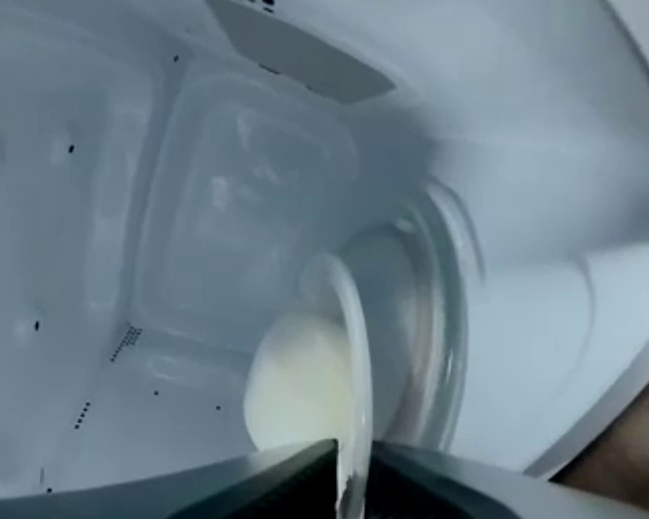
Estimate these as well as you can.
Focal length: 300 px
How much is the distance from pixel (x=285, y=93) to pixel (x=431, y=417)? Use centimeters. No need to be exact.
about 26 cm
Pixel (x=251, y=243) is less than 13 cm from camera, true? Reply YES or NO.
NO
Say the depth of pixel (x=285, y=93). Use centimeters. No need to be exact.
about 24 cm
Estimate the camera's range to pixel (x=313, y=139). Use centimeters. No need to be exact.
about 27 cm
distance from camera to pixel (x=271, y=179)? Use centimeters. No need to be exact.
about 28 cm
